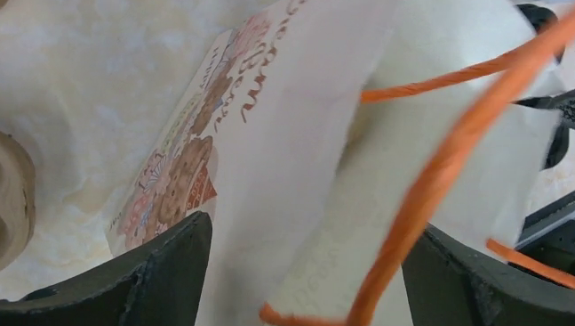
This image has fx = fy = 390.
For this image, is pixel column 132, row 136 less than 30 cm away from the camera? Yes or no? no
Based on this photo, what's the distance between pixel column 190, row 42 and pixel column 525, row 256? It comes to 50.8 cm.
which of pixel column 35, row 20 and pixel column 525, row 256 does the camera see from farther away It's pixel column 525, row 256.
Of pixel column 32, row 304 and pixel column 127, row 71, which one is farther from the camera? That would be pixel column 127, row 71.
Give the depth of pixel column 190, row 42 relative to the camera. Its depth is about 36.9 cm.
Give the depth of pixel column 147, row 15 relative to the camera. About 35.4 cm.
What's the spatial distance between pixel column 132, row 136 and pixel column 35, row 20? About 12.0 cm apart.
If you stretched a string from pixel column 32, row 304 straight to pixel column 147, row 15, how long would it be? They're about 34.5 cm apart.
